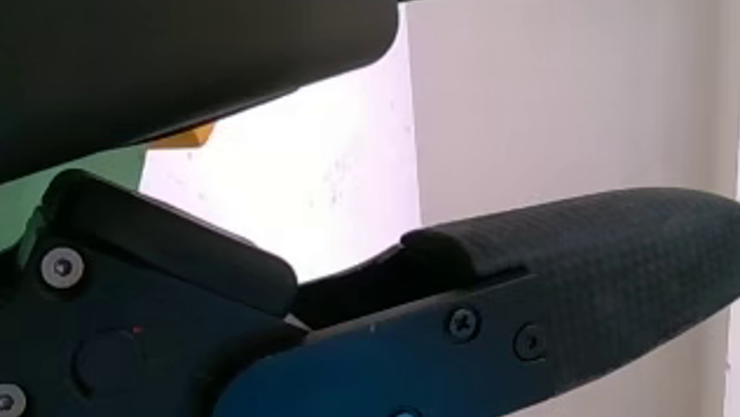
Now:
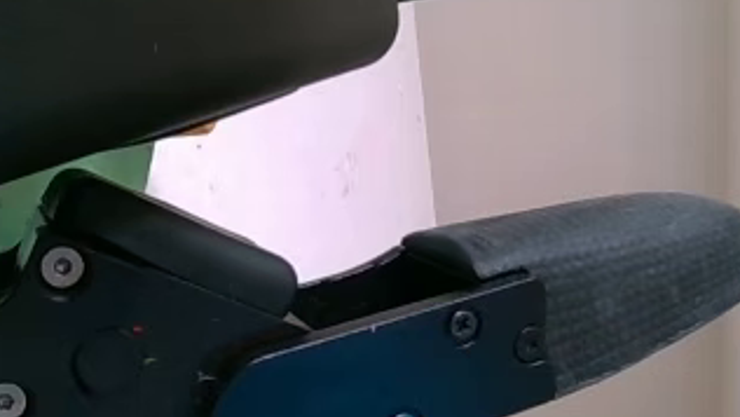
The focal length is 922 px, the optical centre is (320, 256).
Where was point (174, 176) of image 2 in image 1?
[165, 185]
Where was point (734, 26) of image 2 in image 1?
[723, 49]
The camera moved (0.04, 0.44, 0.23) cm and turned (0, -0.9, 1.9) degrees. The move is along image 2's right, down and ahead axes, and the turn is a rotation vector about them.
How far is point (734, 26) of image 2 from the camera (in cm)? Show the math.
Match in image 1: (723, 49)
Lens distortion: small
With the camera's turn undone = (723, 49) rotated by (0, 0.9, -1.9) degrees = (733, 34)
Parallax in y = 34 - 26 = 8 px, too small to triangulate
Estimated depth ≈ 56.5 cm
